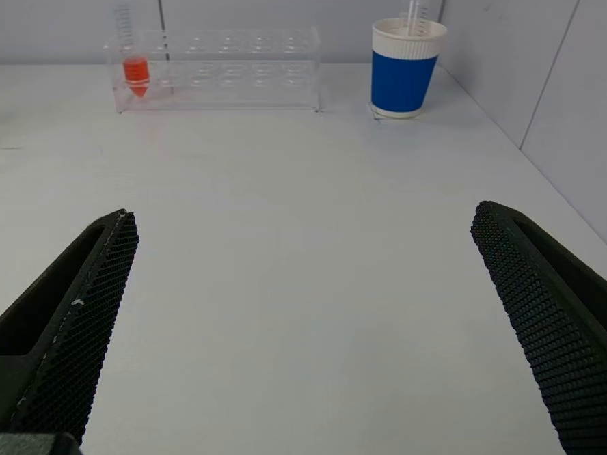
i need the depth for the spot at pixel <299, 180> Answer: 40.5cm
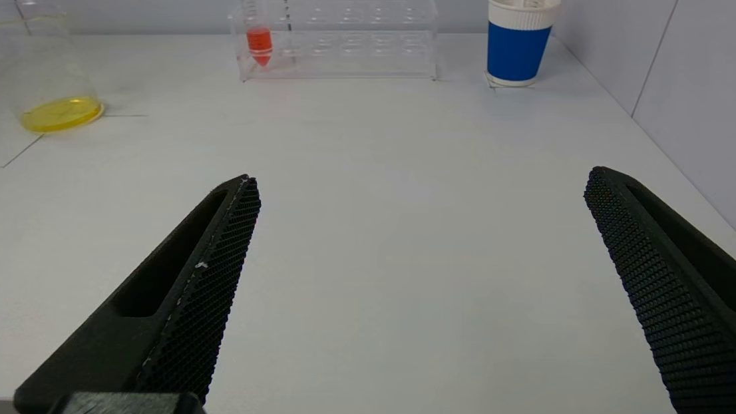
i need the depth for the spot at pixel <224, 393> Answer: 22.5cm
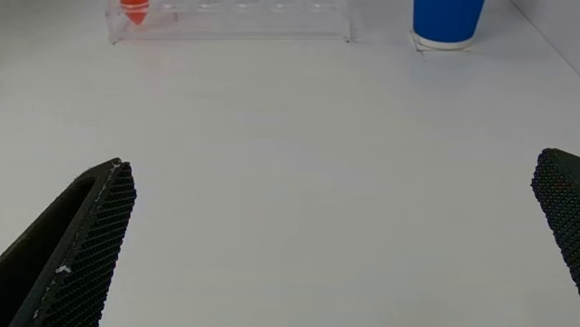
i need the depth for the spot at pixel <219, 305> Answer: 26.6cm
